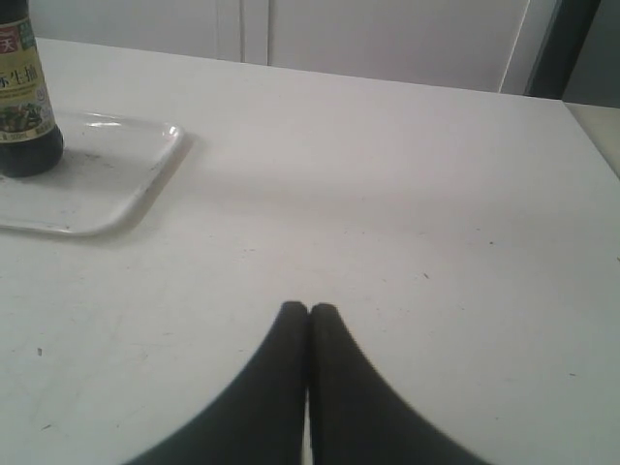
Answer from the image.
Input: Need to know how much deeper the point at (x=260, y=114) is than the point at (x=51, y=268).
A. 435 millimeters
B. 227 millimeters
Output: B.
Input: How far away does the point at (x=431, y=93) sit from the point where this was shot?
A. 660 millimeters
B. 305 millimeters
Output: A.
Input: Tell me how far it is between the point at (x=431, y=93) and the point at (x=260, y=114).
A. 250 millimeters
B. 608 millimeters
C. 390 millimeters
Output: A.
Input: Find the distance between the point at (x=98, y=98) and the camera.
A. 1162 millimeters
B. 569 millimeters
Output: B.
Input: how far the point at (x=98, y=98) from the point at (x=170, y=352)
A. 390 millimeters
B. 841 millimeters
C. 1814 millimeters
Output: A.
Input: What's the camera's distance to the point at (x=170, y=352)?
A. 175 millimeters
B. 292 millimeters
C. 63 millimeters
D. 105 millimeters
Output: B.
